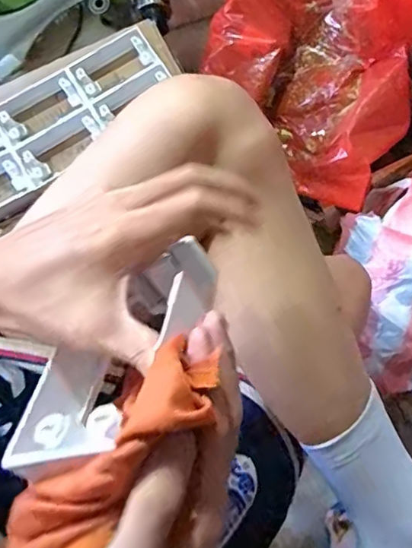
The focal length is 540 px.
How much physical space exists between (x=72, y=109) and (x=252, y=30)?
311 millimetres

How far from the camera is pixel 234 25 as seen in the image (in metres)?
0.832

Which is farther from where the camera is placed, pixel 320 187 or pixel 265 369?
pixel 320 187

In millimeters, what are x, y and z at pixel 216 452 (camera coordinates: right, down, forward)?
(8, 78, 271)

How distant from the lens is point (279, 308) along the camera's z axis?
0.444 m

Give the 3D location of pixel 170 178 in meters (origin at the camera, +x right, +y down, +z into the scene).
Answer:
(-0.019, -0.057, 0.313)

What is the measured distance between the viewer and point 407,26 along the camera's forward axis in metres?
0.733

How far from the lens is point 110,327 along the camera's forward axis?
30.5cm

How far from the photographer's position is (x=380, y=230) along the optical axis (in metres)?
0.779

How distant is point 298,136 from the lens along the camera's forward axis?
2.834 ft

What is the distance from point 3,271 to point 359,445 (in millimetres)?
313

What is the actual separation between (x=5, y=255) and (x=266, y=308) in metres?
0.198

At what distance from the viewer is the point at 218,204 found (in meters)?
0.302

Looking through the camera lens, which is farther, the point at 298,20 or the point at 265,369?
the point at 298,20

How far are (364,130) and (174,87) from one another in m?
0.457

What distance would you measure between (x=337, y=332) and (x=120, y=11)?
0.759 metres

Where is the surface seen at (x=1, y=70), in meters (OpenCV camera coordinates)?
(-0.327, -0.339, 0.901)

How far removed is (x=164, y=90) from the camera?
0.426 meters

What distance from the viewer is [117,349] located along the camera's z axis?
0.992 ft

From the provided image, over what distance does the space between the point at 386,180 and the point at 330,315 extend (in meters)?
0.503
